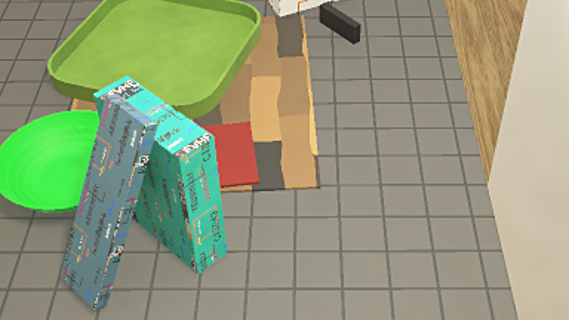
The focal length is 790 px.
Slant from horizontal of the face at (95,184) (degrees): 62°
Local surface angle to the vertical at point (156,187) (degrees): 0°
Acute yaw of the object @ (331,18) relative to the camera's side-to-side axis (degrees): 51°
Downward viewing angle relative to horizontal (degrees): 44°
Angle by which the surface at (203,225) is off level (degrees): 90°
